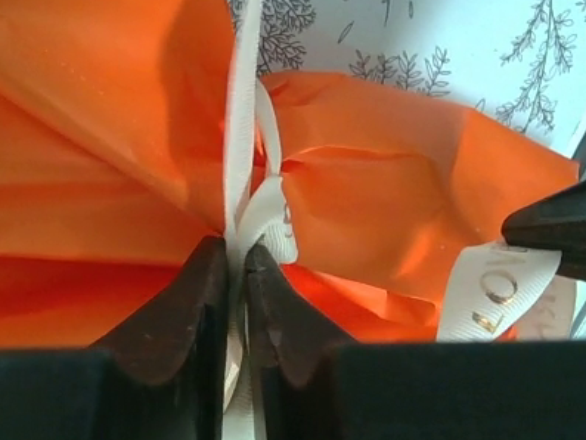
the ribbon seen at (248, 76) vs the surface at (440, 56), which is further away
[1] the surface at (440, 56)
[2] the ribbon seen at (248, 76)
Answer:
1
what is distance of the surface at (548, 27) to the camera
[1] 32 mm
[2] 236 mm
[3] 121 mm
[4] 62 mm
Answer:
2
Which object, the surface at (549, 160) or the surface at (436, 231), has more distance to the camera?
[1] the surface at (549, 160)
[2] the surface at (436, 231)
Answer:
1
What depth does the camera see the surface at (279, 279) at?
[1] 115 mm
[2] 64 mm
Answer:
1
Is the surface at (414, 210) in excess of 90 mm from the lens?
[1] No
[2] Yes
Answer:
2
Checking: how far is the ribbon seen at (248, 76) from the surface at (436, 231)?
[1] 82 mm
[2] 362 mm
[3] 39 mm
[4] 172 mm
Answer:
1
